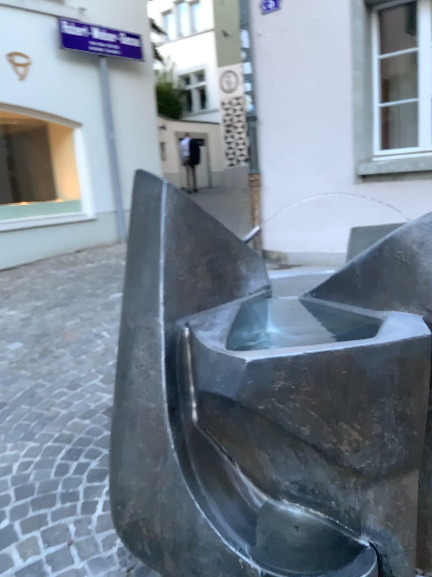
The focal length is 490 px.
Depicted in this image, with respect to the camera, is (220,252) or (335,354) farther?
(220,252)

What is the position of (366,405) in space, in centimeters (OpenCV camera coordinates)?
(33, 27, 106)

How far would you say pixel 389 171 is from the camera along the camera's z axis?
4.18 meters

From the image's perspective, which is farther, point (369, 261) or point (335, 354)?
point (369, 261)

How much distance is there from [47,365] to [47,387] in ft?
0.96

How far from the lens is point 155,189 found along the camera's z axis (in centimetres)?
136

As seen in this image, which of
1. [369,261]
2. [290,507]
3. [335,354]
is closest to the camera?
[335,354]

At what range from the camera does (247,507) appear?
135 centimetres

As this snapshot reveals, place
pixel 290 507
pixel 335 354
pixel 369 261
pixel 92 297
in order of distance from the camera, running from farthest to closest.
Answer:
pixel 92 297
pixel 290 507
pixel 369 261
pixel 335 354

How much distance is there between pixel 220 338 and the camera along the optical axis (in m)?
1.30

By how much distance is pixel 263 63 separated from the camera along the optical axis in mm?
4730

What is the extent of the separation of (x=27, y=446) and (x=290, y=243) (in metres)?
3.26

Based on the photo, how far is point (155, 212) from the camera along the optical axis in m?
1.36

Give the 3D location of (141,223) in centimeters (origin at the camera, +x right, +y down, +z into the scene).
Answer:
(-20, -16, 134)

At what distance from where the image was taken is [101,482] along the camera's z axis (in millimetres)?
1984

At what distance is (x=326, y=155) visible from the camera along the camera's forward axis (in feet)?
14.8

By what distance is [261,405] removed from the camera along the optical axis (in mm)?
1027

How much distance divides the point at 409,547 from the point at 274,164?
4.06 meters

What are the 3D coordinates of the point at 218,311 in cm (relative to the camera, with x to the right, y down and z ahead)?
(1, 8, 141)

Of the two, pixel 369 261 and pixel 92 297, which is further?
pixel 92 297

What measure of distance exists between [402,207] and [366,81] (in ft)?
3.72

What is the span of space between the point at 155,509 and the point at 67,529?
63 cm

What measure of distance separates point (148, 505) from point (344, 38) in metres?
4.21
